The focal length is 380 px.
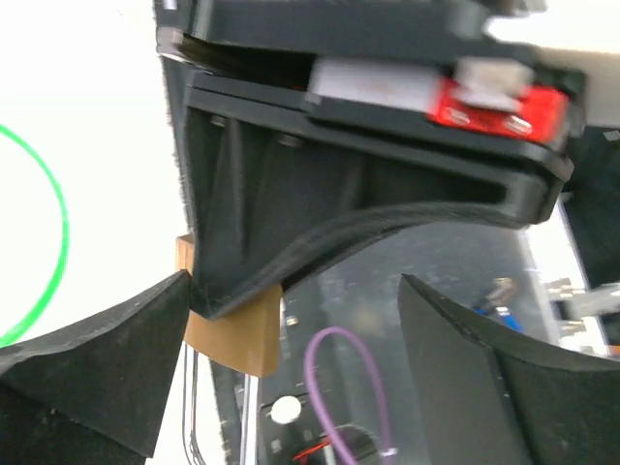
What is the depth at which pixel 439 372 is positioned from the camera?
0.100m

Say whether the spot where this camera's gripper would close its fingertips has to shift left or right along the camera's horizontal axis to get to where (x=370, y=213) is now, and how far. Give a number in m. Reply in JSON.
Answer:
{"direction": "right", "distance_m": 0.020}

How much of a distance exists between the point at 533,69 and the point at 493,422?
6.3cm

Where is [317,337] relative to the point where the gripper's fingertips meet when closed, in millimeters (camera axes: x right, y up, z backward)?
(12, -103, -312)

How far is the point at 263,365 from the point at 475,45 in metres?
0.123

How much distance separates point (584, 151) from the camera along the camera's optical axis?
0.807 metres

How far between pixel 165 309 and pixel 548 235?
688 mm

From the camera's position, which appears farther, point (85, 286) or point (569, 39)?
point (85, 286)

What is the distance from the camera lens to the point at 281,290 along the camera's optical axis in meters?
0.143

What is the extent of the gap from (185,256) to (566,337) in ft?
2.142

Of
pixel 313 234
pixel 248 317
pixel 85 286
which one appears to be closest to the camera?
pixel 313 234

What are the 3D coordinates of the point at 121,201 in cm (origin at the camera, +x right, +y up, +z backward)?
(-21.8, 4.0, -43.1)

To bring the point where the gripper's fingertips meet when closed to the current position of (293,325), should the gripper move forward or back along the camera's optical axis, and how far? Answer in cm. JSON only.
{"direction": "forward", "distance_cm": 31.1}

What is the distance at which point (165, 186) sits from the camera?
0.451 meters

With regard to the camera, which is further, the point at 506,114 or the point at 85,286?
the point at 85,286

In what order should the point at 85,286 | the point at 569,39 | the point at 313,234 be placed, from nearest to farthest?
1. the point at 569,39
2. the point at 313,234
3. the point at 85,286

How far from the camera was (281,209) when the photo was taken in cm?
11.5

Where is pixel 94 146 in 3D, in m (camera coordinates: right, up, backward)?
(-0.252, 0.104, -0.434)

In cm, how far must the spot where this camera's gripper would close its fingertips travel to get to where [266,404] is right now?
33.8

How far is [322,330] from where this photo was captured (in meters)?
0.470

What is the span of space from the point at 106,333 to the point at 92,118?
44.3cm

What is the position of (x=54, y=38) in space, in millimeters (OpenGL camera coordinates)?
(-307, 237, -447)

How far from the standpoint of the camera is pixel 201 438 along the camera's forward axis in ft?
1.324

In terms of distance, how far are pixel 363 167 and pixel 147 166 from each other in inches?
16.57

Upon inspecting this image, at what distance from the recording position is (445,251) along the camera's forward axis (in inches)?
22.12

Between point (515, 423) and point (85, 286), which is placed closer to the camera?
point (515, 423)

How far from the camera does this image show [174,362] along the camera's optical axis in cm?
12.5
